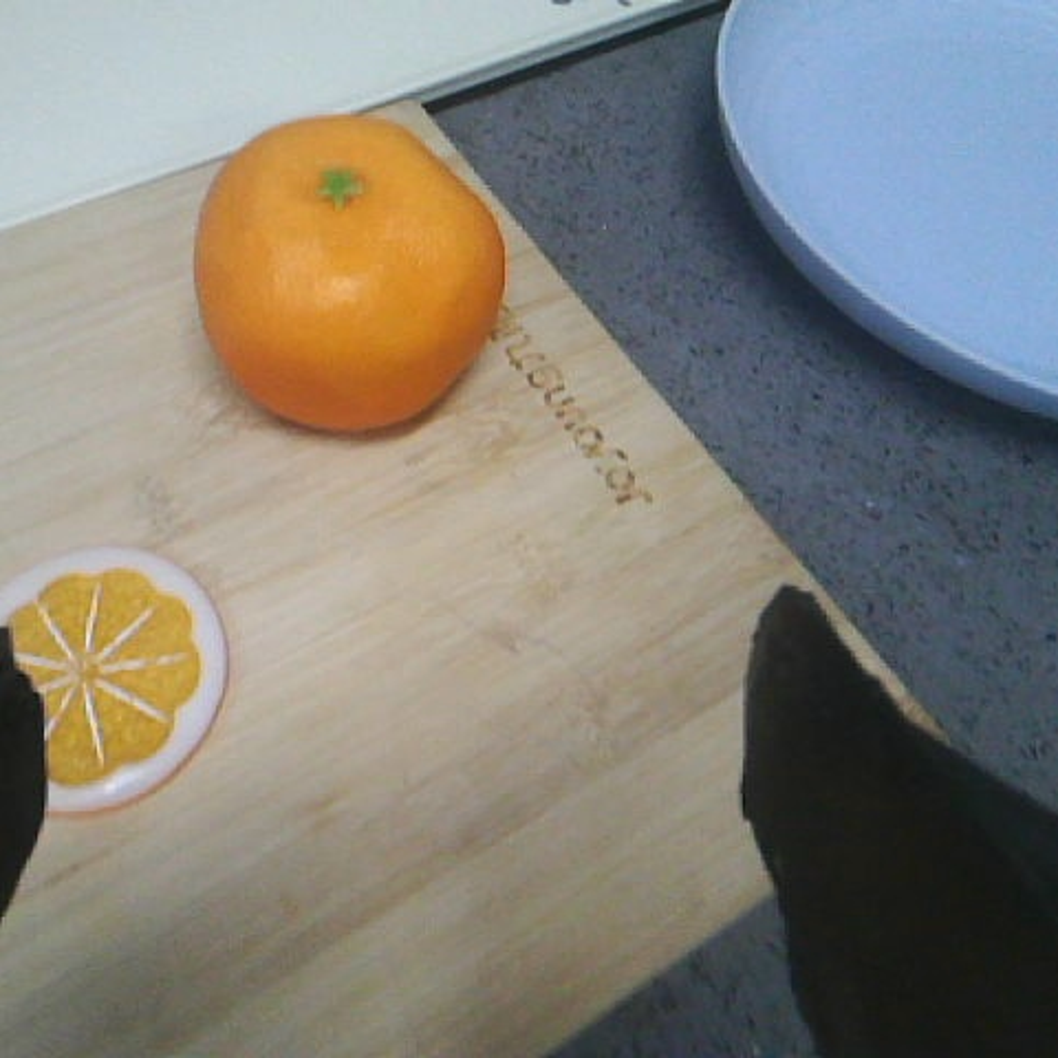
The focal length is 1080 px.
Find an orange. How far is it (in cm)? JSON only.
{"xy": [349, 258], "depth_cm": 23.6}
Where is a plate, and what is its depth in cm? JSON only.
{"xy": [929, 148], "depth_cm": 35.9}
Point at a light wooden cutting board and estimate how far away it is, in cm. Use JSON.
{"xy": [452, 821], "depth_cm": 22.5}
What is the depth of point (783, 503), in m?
0.284
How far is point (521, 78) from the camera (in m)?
0.370
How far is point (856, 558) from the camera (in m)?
0.276
